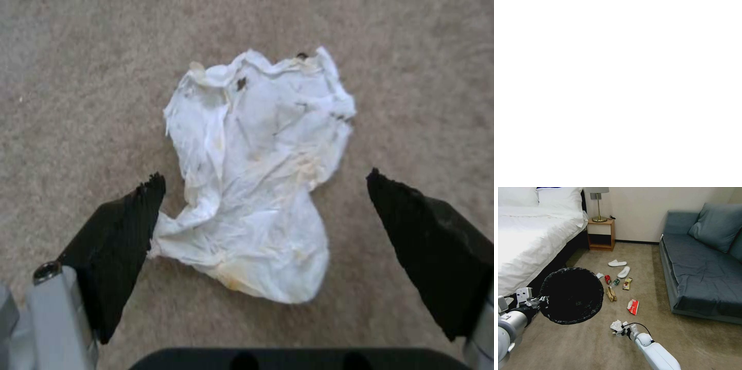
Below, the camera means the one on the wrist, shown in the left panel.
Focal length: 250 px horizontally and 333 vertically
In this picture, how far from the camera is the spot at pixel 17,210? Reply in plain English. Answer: About 142 mm.
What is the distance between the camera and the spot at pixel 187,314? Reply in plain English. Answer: Roughly 121 mm from the viewpoint.
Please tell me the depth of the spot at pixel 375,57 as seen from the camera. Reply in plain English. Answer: Somewhere near 143 mm.
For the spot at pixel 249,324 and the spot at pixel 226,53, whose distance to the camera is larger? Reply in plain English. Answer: the spot at pixel 226,53
